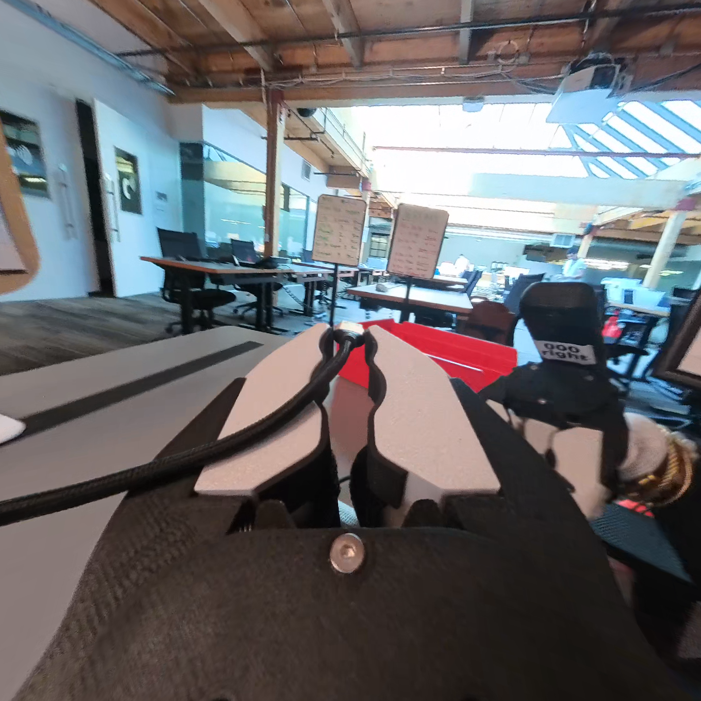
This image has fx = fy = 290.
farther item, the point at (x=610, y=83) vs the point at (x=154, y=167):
The point at (x=154, y=167)
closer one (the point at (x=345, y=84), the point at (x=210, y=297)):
The point at (x=210, y=297)
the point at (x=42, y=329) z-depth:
2.68 metres
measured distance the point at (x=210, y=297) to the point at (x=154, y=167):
3.45 metres
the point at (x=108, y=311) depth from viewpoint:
3.45 metres
